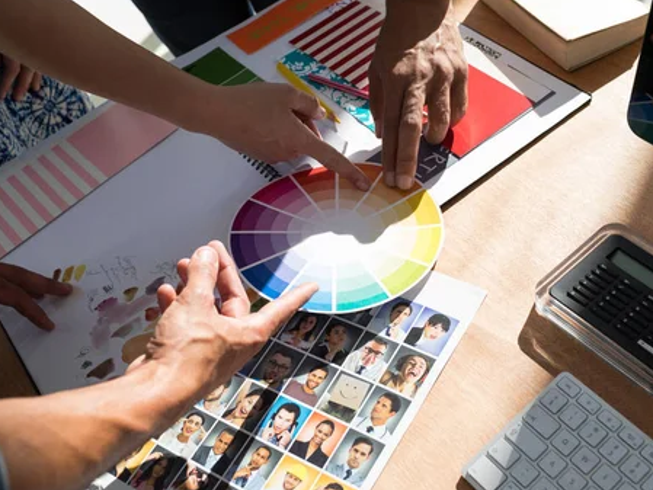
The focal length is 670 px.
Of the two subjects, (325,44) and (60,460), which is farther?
(325,44)

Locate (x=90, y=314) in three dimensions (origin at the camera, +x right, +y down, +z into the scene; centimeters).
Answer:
(-26, 8, 76)

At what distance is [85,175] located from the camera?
898mm

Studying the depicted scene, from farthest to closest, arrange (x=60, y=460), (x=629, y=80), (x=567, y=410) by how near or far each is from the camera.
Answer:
(x=629, y=80), (x=567, y=410), (x=60, y=460)

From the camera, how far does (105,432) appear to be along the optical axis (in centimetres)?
51

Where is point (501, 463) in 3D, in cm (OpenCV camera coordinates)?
(15, 19, 60)

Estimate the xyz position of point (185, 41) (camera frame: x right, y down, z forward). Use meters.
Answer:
(-0.27, -0.39, 1.31)

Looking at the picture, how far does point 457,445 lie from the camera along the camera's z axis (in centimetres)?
62

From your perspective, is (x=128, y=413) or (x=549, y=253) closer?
(x=128, y=413)

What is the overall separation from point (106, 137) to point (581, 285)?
2.13 ft

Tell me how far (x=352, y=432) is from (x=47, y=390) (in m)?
0.32

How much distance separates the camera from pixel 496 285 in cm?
72

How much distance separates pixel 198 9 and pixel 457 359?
2.83 ft

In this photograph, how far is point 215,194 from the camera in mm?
847

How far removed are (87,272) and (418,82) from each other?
457mm

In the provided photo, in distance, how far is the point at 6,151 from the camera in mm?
975

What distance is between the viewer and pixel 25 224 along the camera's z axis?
862 millimetres

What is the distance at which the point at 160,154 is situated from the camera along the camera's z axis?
2.96 ft

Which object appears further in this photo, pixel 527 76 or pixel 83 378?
pixel 527 76

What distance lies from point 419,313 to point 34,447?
0.39 m

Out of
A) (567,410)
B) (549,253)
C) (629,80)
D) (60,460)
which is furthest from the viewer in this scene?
(629,80)

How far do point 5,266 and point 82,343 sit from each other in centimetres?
14

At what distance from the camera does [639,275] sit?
672mm
